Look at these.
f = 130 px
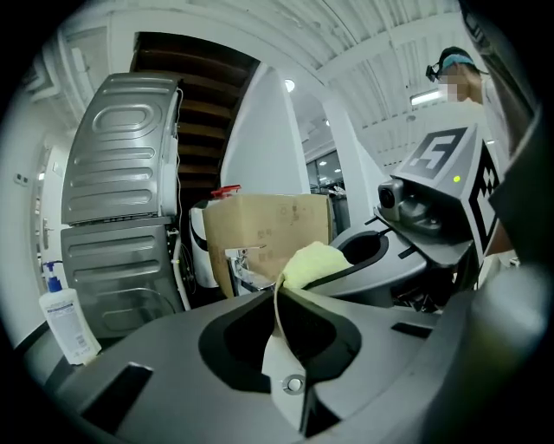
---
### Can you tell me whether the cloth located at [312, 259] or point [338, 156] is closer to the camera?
The cloth located at [312, 259]

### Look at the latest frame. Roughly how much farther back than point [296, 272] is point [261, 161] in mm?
1062 millimeters

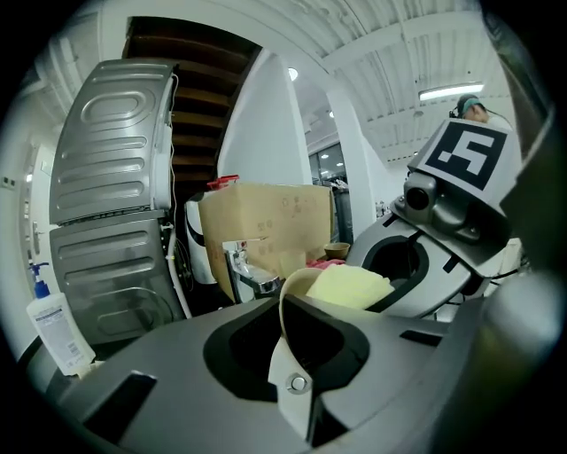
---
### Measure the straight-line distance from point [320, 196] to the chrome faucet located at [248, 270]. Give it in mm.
482 millimeters

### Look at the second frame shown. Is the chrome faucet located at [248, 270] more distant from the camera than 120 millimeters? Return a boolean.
True

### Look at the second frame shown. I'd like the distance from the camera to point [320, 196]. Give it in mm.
603 millimeters

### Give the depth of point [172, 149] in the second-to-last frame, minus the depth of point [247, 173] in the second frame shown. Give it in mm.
-770 millimeters

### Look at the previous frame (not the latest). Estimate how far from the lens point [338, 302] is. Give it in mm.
71 millimeters

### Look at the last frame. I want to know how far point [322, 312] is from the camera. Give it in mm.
70 millimeters

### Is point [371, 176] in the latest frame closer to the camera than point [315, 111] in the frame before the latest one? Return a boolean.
True

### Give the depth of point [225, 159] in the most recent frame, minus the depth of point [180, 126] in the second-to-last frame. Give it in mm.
630 millimeters

